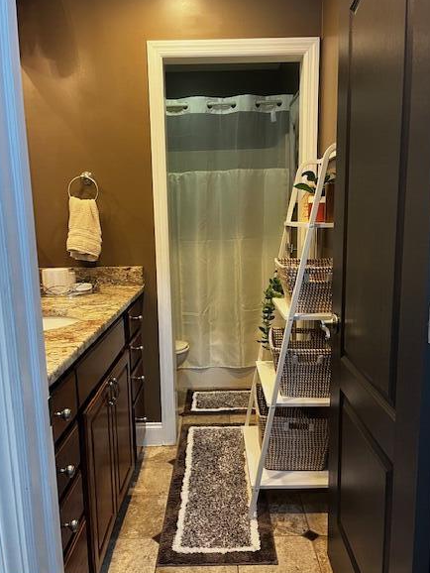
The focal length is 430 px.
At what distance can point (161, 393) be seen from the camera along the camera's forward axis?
2504 millimetres

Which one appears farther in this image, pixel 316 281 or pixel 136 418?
pixel 136 418

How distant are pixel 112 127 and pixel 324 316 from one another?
1.50 metres

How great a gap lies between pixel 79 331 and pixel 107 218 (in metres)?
1.11

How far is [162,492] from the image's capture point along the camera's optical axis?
6.89 feet

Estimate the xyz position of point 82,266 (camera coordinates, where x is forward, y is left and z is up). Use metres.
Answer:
(2.42, 0.75, 0.11)

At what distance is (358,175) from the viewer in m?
1.23

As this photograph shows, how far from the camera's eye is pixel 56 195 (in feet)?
7.74

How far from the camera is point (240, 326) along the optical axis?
3254 mm

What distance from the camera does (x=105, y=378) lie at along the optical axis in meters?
1.62

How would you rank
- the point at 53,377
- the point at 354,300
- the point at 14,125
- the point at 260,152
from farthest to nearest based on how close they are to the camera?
the point at 260,152, the point at 354,300, the point at 53,377, the point at 14,125

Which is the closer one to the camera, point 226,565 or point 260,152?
point 226,565

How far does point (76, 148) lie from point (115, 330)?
112cm

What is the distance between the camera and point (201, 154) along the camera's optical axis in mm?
3085

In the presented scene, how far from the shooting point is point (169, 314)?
2.46m

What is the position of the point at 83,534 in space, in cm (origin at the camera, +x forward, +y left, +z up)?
(131, 41, -77)

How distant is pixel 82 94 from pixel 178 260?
1.29 metres

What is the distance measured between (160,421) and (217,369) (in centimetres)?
88

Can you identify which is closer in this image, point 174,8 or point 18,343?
point 18,343

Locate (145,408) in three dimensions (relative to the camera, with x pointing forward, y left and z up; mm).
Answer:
(2512, 412, -723)

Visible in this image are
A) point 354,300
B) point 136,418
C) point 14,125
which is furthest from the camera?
point 136,418

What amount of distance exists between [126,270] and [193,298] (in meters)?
0.91

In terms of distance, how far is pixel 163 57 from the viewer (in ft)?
7.39
